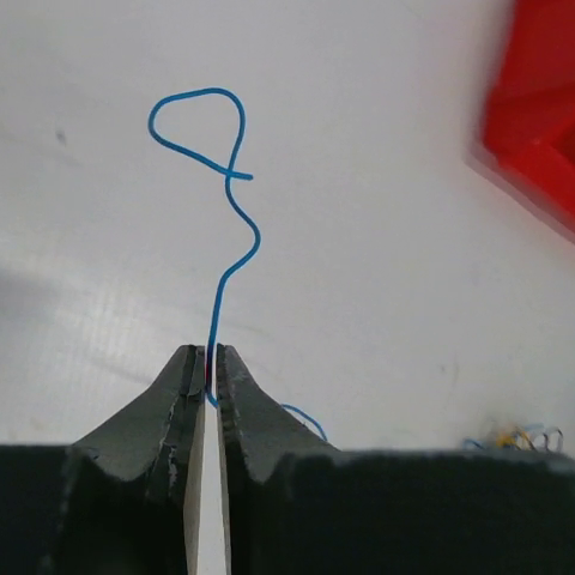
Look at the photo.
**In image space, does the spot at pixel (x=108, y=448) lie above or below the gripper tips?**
In the 2D image, the spot at pixel (x=108, y=448) is below the gripper tips.

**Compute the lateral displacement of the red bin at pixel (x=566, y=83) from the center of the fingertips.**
22.8 centimetres to the right, more or less.

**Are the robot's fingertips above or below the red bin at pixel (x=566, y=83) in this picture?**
In the picture, the robot's fingertips are below the red bin at pixel (x=566, y=83).

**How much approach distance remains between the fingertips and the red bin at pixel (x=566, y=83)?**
Something like 23.5 centimetres.

